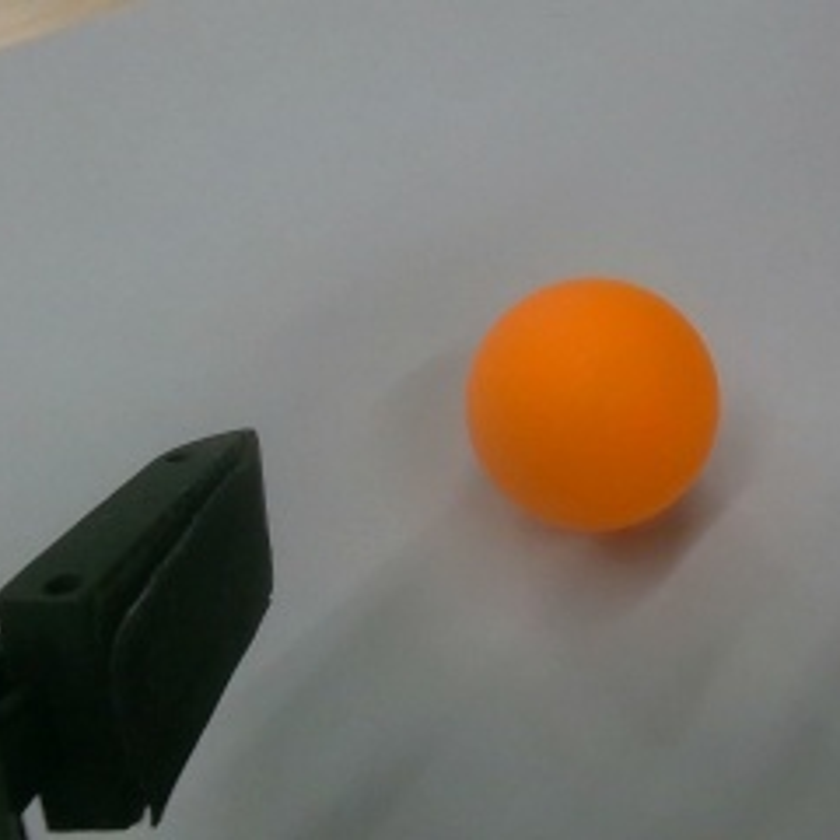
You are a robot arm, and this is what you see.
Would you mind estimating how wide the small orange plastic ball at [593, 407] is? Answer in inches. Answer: 1.5
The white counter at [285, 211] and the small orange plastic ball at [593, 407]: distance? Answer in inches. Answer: 4.2
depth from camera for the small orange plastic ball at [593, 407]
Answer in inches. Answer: 4.2
